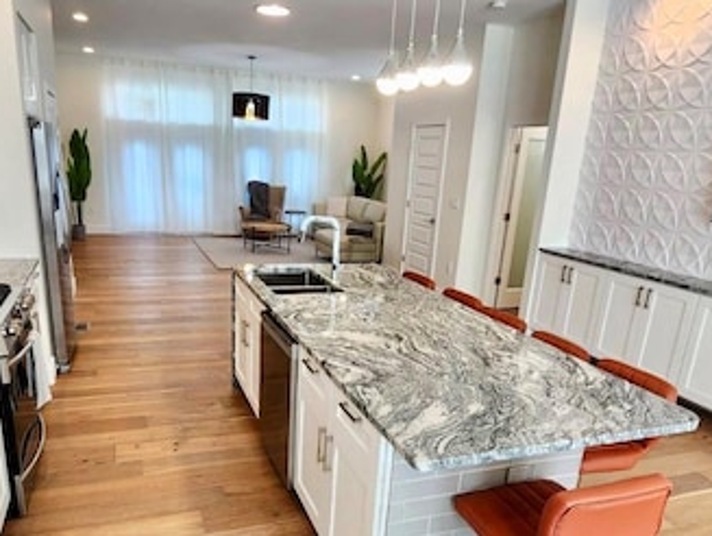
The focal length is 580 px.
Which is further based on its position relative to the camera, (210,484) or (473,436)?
(210,484)

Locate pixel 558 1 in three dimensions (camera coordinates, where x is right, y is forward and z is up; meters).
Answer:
(1.60, 5.03, 2.07)

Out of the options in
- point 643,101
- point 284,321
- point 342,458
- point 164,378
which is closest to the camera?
point 342,458

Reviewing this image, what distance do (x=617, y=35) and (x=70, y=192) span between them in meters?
8.04

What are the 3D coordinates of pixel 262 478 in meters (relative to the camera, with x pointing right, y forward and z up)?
(-0.47, 2.74, -1.06)

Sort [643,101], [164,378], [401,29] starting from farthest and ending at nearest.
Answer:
[401,29] → [643,101] → [164,378]

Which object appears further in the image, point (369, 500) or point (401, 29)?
point (401, 29)

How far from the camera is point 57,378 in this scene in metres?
3.76

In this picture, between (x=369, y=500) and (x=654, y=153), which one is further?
(x=654, y=153)

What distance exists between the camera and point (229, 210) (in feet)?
35.4

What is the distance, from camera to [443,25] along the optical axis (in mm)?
5887

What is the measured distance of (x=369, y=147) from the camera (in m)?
11.7

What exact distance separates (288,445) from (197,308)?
3532mm

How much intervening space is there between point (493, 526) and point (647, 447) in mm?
894

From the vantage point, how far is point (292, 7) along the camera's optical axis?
5.72 meters

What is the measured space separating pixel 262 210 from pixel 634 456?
8.44m

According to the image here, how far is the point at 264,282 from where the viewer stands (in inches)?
130

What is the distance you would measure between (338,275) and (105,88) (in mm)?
8056

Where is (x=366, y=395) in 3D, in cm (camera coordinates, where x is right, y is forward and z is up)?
(3, 173, -40)

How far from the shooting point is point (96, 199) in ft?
33.1

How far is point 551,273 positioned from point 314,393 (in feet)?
11.2

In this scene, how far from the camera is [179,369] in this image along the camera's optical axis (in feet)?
13.5

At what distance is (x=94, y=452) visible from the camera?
113 inches
